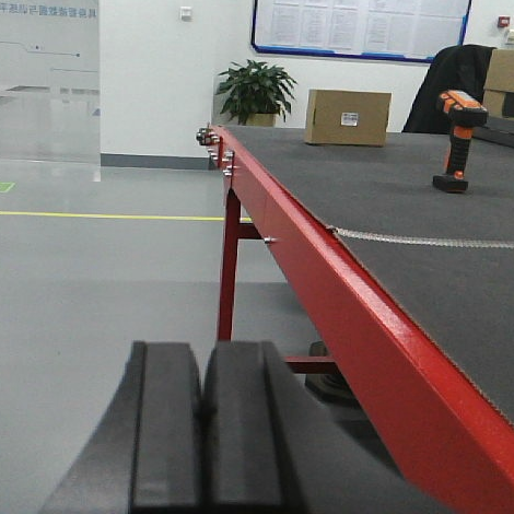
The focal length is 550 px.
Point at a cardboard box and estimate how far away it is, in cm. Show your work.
Position in the image: (341, 117)
Edges: (308, 116), (387, 120)
Size in pixels = √((387 − 308)² + (120 − 116)²) = 79 px
Real size ≈ 23.9 cm
Distance = focal length × real size / size in pixels = 550 × 23.9 / 79 = 166.4 cm
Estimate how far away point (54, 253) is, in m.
2.615
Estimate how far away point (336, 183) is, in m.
1.137
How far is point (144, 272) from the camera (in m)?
2.443
